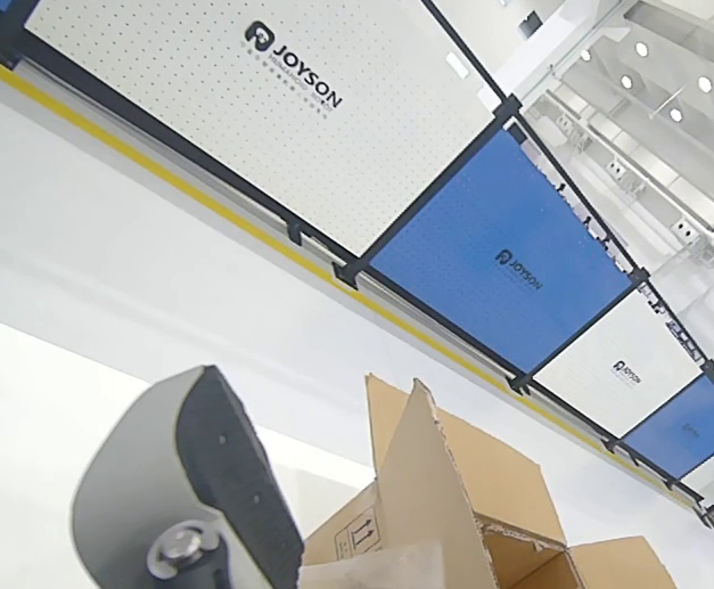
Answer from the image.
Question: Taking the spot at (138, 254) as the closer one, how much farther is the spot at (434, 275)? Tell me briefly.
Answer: The spot at (434, 275) sits 105 cm further back.

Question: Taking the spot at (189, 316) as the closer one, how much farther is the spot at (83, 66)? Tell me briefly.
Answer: The spot at (83, 66) sits 39 cm further back.

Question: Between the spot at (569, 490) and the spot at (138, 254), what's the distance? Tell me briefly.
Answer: About 243 cm apart.

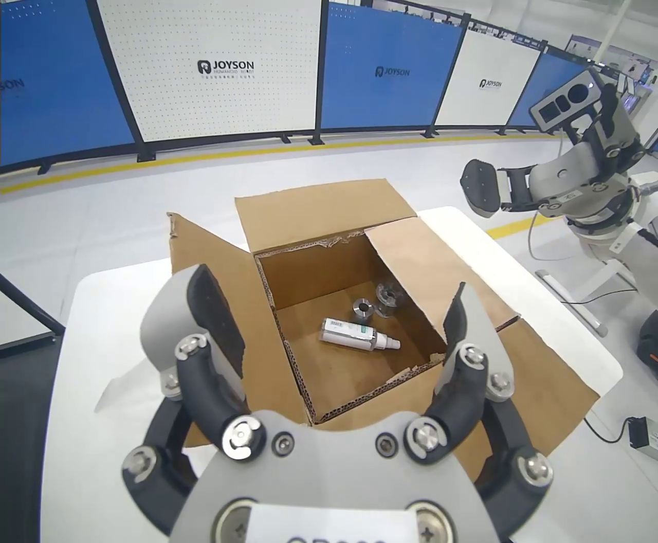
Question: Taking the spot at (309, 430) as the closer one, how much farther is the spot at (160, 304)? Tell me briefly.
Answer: The spot at (160, 304) sits 2 cm further back.

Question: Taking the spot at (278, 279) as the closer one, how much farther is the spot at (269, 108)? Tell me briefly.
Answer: The spot at (269, 108) sits 165 cm further back.

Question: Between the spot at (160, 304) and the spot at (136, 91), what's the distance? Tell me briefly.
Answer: About 240 cm apart.

